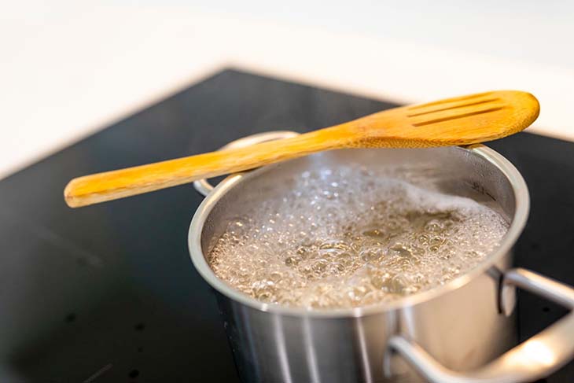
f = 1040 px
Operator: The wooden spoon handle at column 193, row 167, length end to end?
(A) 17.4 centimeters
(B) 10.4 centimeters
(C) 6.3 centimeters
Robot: A
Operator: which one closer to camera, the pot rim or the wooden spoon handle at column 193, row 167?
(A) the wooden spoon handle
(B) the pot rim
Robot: B
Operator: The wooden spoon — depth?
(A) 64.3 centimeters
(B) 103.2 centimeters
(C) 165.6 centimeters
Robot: A
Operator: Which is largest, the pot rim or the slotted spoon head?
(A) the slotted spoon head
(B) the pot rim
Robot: B
